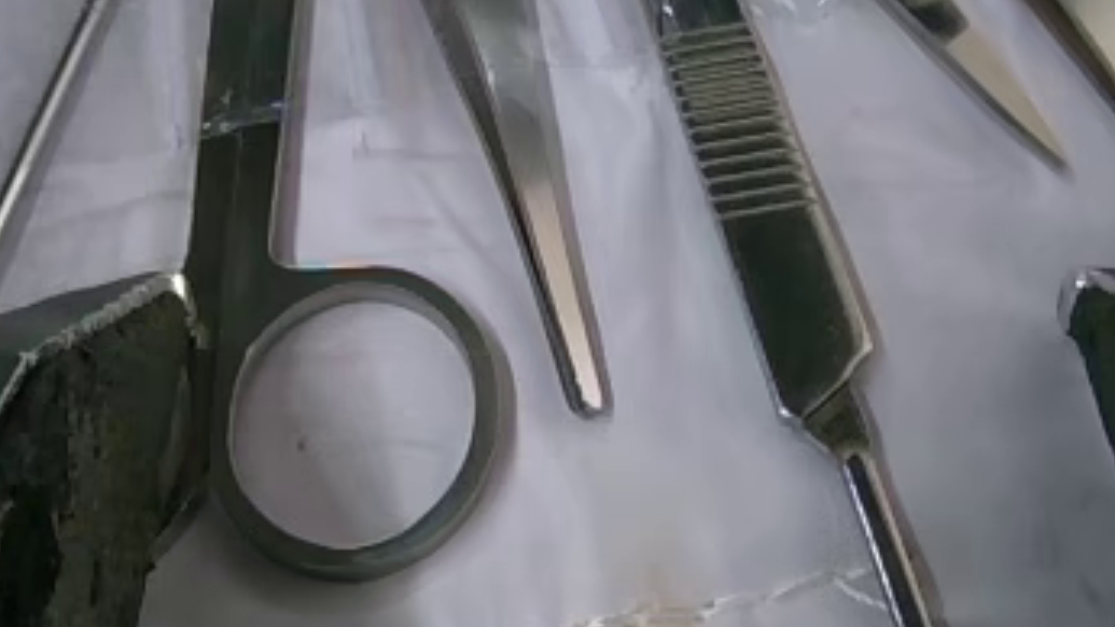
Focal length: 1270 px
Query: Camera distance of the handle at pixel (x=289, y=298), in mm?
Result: 107 mm.
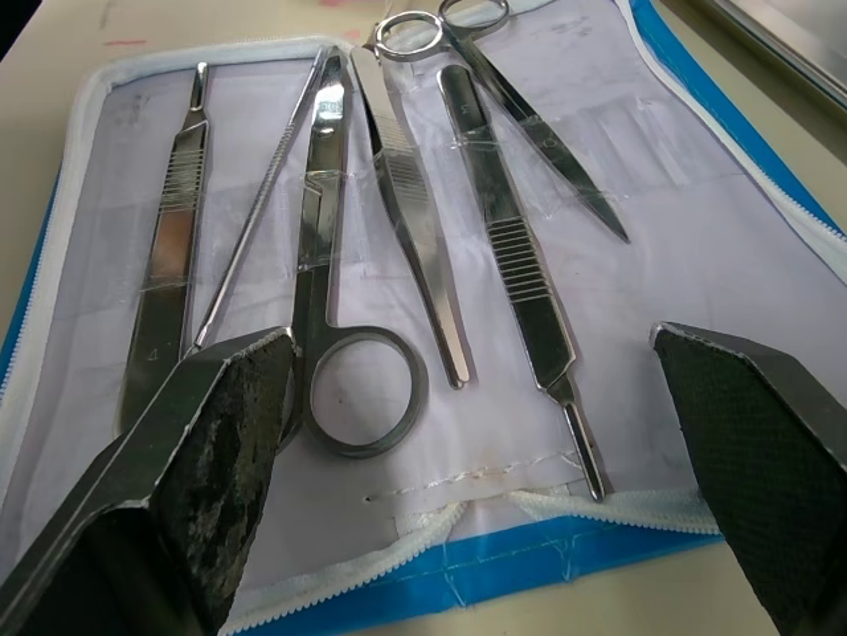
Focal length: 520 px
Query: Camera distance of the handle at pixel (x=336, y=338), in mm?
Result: 106 mm.
